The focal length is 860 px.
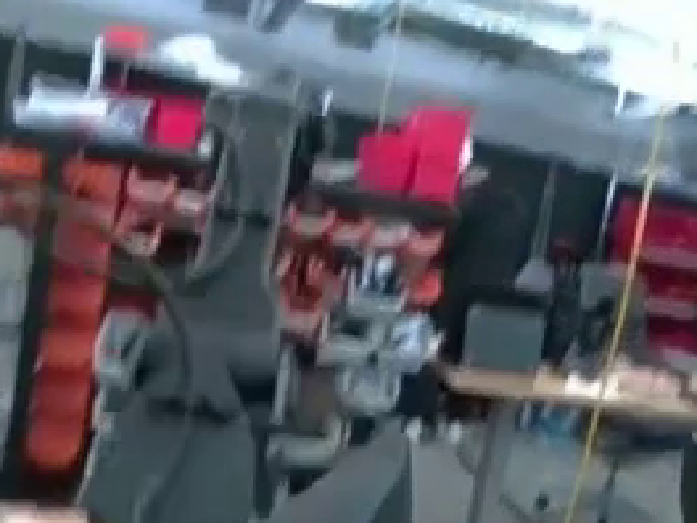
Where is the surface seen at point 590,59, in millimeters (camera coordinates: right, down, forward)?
(1407, -1167, 4876)

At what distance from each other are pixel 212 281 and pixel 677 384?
260.1 cm

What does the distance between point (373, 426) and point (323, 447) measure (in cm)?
14.8

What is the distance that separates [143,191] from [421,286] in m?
0.784

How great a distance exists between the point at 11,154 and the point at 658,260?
3.629 metres

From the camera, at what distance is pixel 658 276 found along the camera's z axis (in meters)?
4.922

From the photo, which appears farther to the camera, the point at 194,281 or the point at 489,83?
the point at 489,83

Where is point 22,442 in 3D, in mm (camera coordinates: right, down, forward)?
(-939, 533, 2594)

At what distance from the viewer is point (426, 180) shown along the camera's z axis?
2.321 meters

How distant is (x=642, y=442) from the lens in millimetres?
3197

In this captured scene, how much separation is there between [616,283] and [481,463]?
2.802 feet

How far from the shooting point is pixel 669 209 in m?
4.917

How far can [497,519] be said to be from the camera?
281.9cm

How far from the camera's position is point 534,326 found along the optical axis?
2.373 metres

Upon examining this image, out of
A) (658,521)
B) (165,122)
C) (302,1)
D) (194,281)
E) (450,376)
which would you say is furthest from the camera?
(302,1)

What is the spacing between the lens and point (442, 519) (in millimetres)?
3062

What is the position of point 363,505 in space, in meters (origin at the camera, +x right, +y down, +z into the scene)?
(0.002, 0.023, 0.081)

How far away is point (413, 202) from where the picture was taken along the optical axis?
230.3 cm

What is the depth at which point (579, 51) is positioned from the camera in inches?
192.07

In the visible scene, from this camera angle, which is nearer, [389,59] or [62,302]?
[62,302]

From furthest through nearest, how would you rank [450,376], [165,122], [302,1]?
1. [302,1]
2. [165,122]
3. [450,376]

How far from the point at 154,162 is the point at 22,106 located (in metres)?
0.438

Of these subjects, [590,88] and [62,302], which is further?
[590,88]
